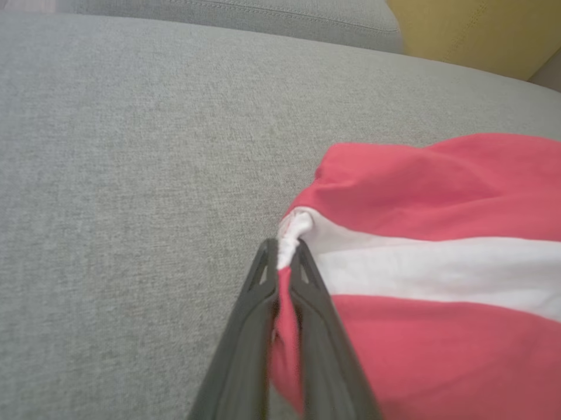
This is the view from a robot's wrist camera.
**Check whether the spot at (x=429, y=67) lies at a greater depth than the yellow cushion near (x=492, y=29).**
no

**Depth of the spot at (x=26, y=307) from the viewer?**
9.7 cm

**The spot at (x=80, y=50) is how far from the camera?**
18.8 cm

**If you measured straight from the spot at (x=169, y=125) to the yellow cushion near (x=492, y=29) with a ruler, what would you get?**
59.6 cm

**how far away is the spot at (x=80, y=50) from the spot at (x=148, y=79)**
5.5 cm

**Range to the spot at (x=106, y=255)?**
11.3 cm

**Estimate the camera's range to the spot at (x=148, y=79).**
18.3 cm

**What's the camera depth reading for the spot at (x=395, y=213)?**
12.8 cm

